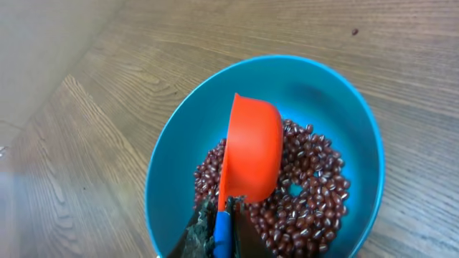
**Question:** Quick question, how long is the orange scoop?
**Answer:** I'd say 2.1 inches.

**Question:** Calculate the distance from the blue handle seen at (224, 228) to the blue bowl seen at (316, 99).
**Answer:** Best guess: 5.6 inches.

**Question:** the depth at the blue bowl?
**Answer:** 7.1 inches from the camera.

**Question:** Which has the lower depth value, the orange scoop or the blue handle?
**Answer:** The blue handle is closer.

